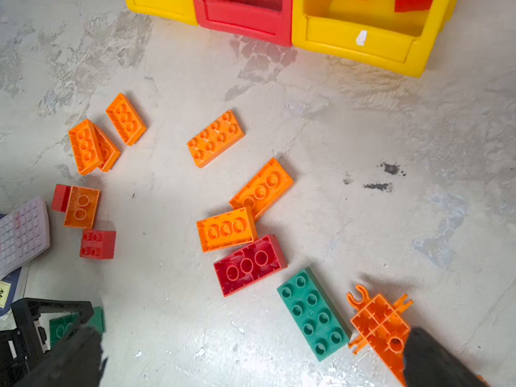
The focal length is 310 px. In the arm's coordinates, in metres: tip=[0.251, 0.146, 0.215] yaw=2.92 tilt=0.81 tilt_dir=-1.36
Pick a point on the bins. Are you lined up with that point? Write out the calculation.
Bins: at (241, 18)
Spot straight below the gripper: (339, 291)
Offset right in the picture ≈ -0.074 m
Offset up in the picture ≈ 0.253 m
Picture right, in the arm's axes = (cos(yaw), sin(yaw)) = (cos(2.92), sin(2.92)) = (-0.976, 0.220)
Picture up, in the arm's axes = (-sin(yaw), cos(yaw)) = (-0.220, -0.976)
Move = offset right * picture right + offset up * picture up = -0.074 * (-0.976, 0.220) + 0.253 * (-0.220, -0.976) = (0.017, -0.263) m
New position = tip + move = (0.251, 0.146) + (0.017, -0.263) = (0.268, -0.117) m
Length of the move = sqrt(0.017^2 + (-0.263)^2) = 0.264 m
Lined up (within 0.02 m)? 0.264 >= 0.02, so no
